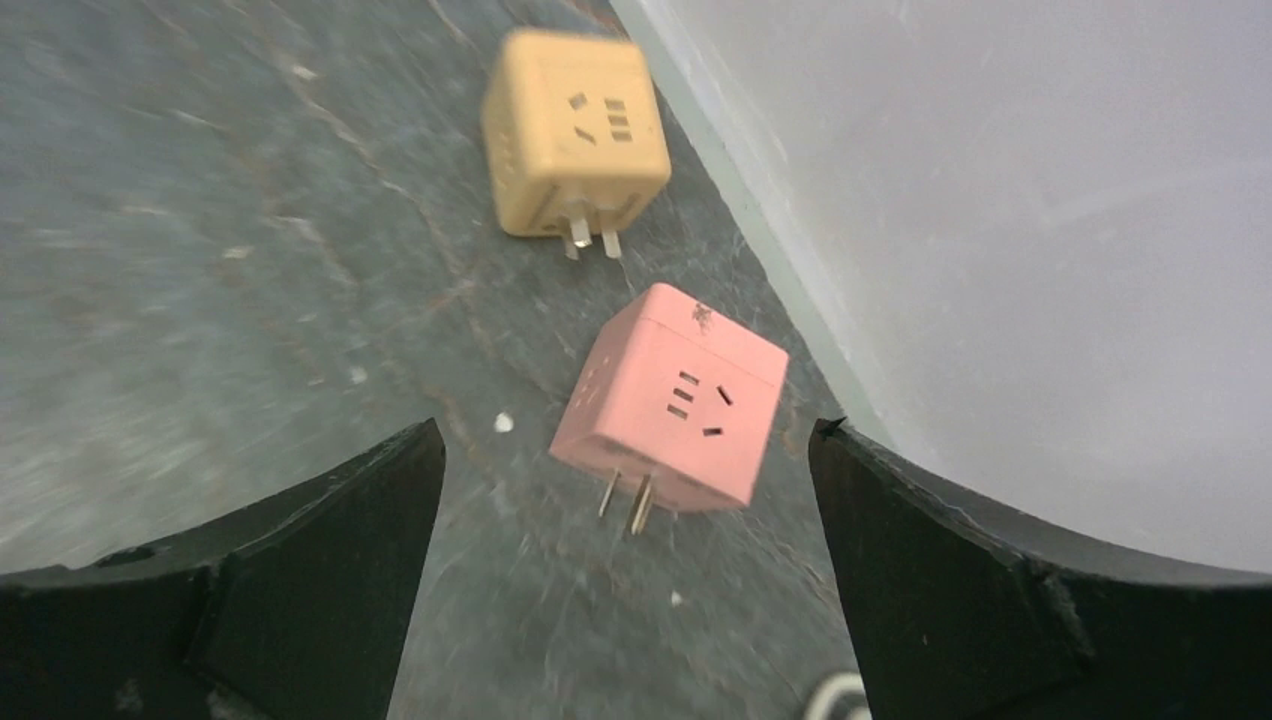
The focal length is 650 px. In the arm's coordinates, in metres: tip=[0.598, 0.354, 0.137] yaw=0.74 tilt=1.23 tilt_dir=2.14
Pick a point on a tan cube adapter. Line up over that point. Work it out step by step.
Tan cube adapter: at (572, 126)
Where the gripper would land: (503, 484)
Offset right in the image ~ 0.000 m
Offset up in the image ~ 0.116 m
Image right, in the arm's axes = (cos(yaw), sin(yaw)) = (cos(0.74), sin(0.74)) = (0.738, 0.674)
Image up, in the arm's axes = (-sin(yaw), cos(yaw)) = (-0.674, 0.738)
Move = offset right * image right + offset up * image up = 0.000 * (0.738, 0.674) + 0.116 * (-0.674, 0.738) = (-0.078, 0.086) m
New position = tip + move = (0.598, 0.354) + (-0.078, 0.086) = (0.520, 0.440) m
Length of the move = sqrt((-0.078)**2 + 0.086**2) = 0.116 m
Lined up already (within 0.02 m)? 0.116 >= 0.02, so no
